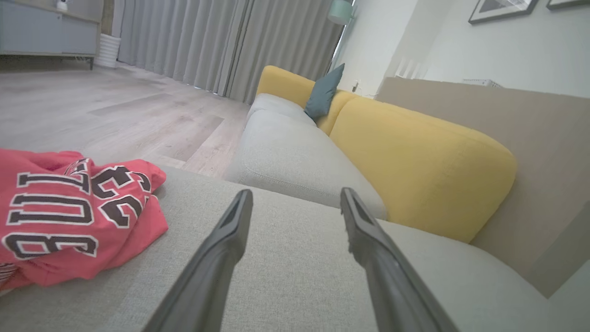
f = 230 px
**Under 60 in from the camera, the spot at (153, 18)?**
No.

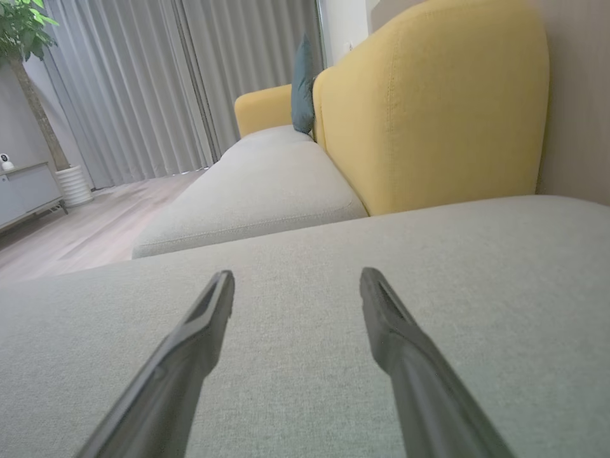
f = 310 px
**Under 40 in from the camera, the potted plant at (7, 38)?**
No.

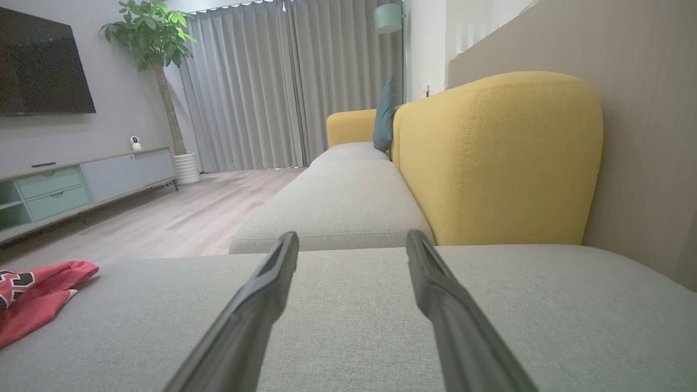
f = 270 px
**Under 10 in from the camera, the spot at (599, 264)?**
No.

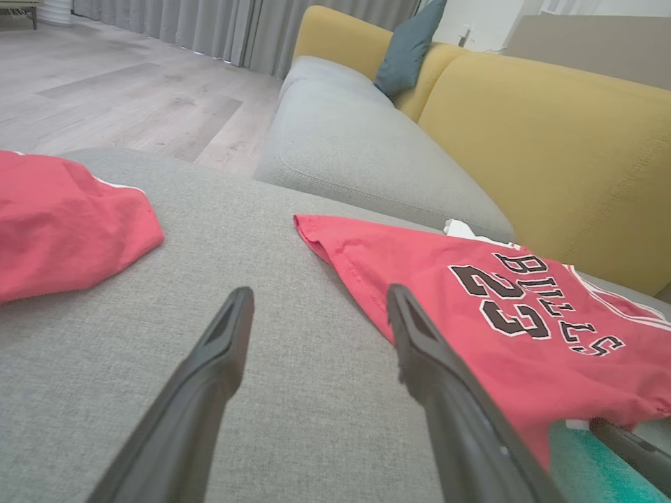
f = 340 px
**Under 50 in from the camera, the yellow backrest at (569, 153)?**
Yes.

